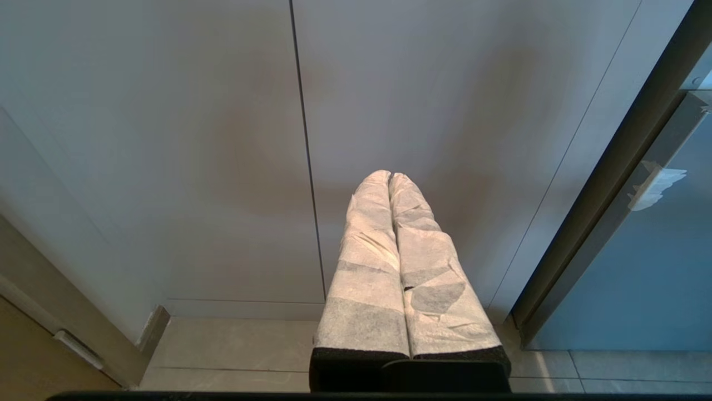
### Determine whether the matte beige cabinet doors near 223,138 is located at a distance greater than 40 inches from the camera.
no

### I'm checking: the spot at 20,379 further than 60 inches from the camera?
no

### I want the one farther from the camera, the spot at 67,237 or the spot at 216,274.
spot at 216,274

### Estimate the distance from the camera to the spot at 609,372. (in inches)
39.9

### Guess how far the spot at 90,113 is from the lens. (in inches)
23.6

